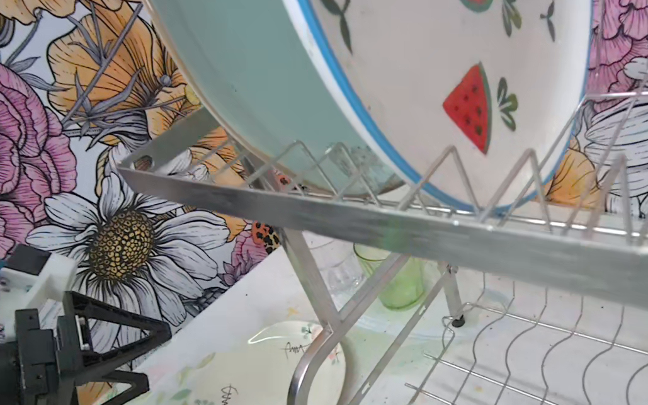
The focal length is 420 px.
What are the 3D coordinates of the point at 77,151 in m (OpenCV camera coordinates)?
(-0.322, -0.055, 0.633)

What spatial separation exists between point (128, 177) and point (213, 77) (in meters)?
0.061

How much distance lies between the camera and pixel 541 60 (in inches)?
8.62

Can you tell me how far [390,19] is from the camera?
151 mm

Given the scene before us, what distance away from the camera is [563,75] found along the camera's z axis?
22.3 cm

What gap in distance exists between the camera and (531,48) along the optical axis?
21.5 cm

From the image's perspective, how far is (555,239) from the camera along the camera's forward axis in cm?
7.2

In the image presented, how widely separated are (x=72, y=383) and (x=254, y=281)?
40.4cm

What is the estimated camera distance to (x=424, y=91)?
16.0 centimetres

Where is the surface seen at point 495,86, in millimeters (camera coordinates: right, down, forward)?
(78, -47, 194)

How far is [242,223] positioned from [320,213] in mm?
698

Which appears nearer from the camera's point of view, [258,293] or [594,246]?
[594,246]

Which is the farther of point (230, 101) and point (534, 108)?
point (534, 108)

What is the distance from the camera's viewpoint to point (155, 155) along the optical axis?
224 mm

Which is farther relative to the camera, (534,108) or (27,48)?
(27,48)

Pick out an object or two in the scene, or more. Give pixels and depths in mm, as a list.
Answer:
- white plate (439, 51): 168 mm

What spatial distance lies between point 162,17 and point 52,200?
54.6cm

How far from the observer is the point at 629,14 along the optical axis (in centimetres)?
45.8
